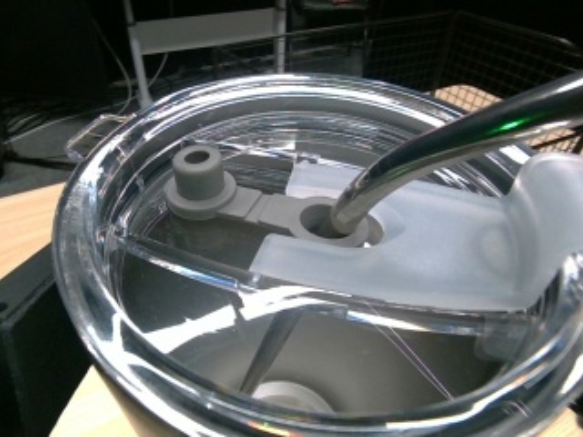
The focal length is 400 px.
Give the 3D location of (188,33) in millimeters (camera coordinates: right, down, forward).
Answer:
(-515, -922, 1941)

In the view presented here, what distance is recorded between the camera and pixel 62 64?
1650 millimetres

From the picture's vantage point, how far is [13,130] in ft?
5.77

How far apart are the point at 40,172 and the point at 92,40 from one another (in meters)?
0.57

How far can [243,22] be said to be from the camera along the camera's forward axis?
2.03 metres

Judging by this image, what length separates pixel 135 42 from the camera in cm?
181.7

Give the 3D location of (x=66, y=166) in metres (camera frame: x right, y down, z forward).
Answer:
(-0.919, -0.212, 1.559)

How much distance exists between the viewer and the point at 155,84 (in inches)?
85.35

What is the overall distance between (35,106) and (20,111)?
0.08m

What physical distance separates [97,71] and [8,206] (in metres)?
1.46

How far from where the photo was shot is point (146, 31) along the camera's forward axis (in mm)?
1845

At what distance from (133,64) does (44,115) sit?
51.1cm

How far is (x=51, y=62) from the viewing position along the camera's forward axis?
1.65 m

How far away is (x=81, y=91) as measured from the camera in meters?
1.73

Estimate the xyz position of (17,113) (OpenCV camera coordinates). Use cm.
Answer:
(-136.0, -52.0, 187.6)

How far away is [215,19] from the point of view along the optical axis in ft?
6.45
